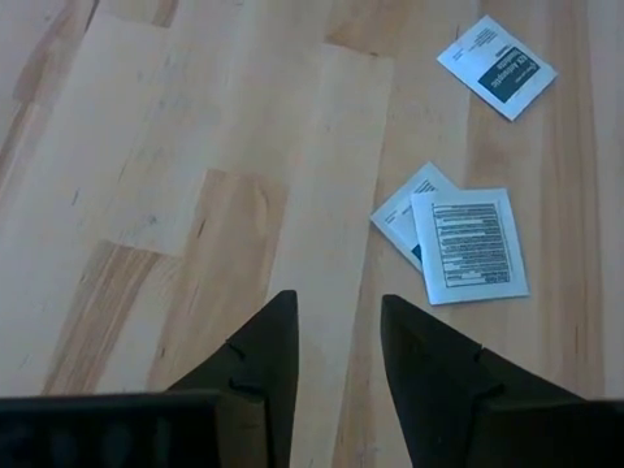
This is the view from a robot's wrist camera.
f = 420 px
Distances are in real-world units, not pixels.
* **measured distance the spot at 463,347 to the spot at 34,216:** 20.7 cm
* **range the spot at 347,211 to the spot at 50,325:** 15.0 cm
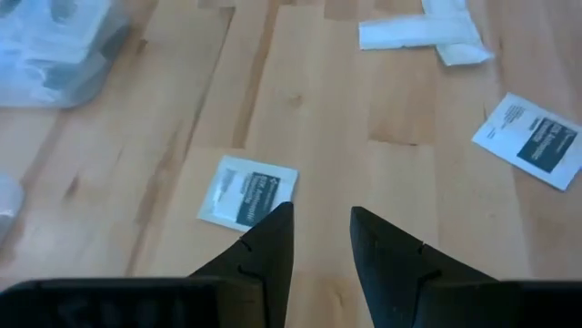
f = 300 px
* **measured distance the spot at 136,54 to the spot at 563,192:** 34.6 cm
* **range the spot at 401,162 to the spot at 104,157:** 22.3 cm
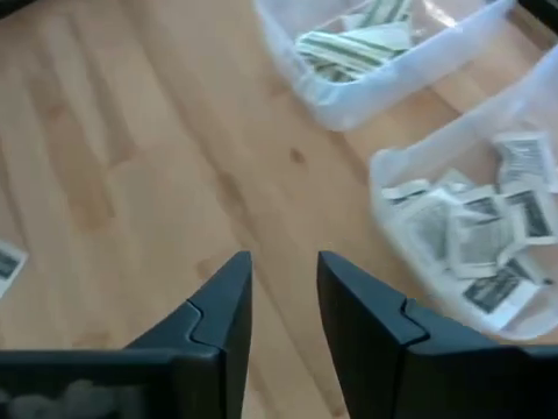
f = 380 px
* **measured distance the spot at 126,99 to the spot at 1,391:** 40.6 cm
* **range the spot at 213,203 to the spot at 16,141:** 23.2 cm
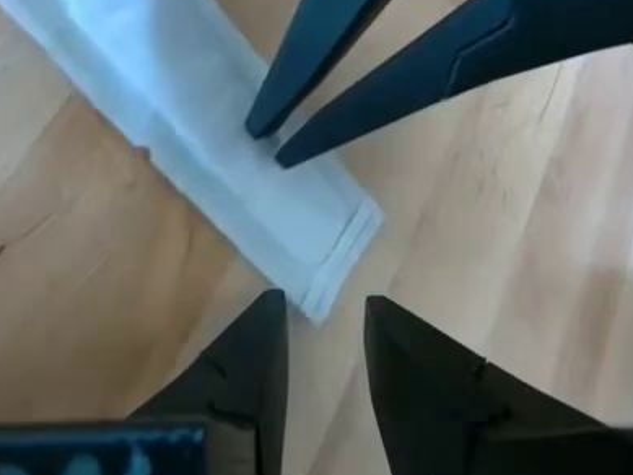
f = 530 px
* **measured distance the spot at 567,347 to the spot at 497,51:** 14.7 cm
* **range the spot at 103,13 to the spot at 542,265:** 15.7 cm
